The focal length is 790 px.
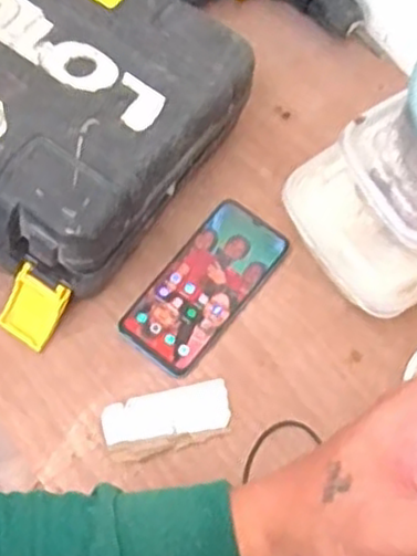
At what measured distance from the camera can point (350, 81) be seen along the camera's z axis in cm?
79.9

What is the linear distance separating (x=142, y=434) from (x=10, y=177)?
9.42 inches

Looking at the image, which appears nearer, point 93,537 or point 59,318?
point 93,537

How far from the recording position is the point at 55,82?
61.8 centimetres

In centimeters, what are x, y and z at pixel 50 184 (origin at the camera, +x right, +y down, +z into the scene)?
(-11.8, -7.0, 58.2)

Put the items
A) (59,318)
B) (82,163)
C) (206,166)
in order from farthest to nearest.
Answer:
(206,166)
(59,318)
(82,163)

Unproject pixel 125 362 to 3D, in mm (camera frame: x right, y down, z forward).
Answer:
(-72, 73, 673)

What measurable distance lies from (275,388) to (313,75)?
1.038 ft

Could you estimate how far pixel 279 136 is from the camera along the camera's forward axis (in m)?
0.766

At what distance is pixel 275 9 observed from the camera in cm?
80.8

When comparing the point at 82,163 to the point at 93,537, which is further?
the point at 82,163

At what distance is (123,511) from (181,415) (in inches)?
12.69

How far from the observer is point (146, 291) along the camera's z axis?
27.36 inches

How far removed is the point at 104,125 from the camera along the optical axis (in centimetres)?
61.4

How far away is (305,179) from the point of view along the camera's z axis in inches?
26.40

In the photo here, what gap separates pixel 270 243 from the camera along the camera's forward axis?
0.718 metres

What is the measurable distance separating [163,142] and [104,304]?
15.7 centimetres

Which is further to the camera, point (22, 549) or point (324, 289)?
point (324, 289)

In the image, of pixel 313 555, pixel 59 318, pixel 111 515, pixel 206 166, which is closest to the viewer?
pixel 313 555

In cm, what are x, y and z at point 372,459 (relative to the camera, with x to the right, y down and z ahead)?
(6.4, 7.2, 31.6)

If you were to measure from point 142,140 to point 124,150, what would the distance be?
0.67 inches

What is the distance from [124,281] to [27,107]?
6.92 inches

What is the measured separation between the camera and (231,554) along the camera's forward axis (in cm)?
33.4
